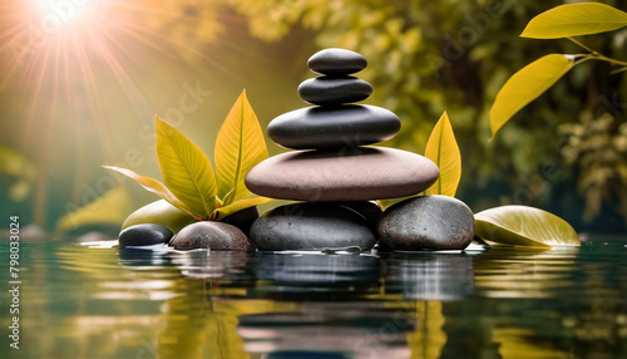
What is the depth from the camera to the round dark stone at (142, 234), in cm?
248.5
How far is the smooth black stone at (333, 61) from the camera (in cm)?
241.0
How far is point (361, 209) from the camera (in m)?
2.562
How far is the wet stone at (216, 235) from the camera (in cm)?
228.3
